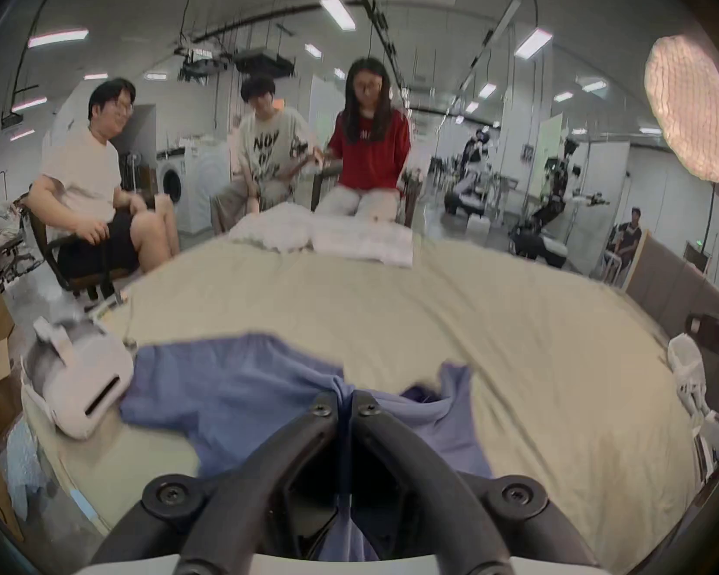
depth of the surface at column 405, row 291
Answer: 0.60 metres
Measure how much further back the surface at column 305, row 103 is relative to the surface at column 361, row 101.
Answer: 4.23 metres
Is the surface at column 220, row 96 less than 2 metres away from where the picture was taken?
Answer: no
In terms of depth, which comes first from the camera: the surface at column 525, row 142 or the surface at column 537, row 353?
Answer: the surface at column 537, row 353
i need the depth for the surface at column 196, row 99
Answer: 4.32 metres
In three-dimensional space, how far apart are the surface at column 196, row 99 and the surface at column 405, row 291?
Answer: 7.71 metres
